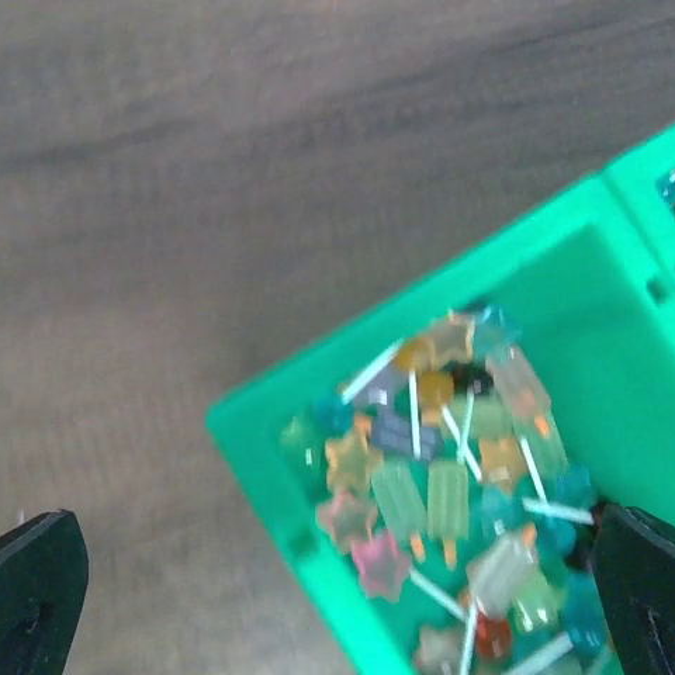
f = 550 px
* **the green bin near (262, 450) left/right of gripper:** left
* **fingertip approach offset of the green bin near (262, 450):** 0.028 metres
